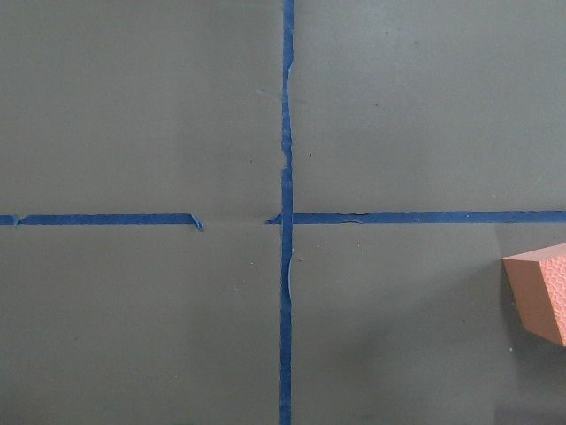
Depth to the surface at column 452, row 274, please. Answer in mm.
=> About 348 millimeters.
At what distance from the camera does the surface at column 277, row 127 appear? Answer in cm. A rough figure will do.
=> The camera is 38 centimeters from the surface at column 277, row 127.
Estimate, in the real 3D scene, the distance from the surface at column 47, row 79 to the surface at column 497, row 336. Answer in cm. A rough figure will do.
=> Around 48 centimeters, point to point.
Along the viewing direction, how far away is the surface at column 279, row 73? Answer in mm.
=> Somewhere near 378 millimeters.
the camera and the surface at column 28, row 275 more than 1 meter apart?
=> No
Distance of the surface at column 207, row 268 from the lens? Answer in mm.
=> 375 millimeters from the camera.
